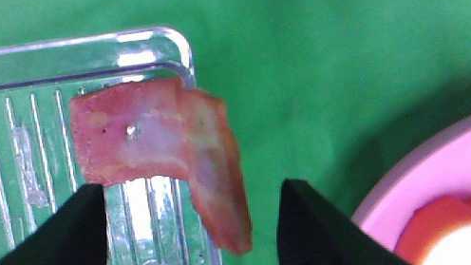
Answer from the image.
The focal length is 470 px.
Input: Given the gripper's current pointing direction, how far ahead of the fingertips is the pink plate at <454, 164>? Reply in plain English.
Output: 67 mm from the fingertips.
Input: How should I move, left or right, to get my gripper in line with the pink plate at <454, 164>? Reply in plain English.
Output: Going by the photo, right.
